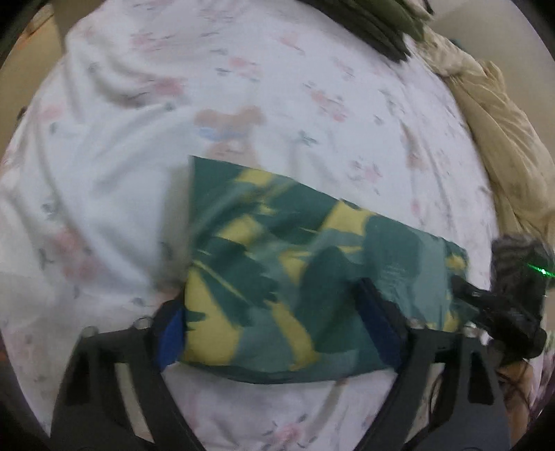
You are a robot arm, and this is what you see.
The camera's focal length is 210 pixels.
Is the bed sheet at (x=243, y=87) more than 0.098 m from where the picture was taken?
yes

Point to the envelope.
not visible

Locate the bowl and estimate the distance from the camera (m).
not in view

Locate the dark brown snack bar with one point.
dark brown snack bar not found

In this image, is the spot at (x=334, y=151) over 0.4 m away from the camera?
no

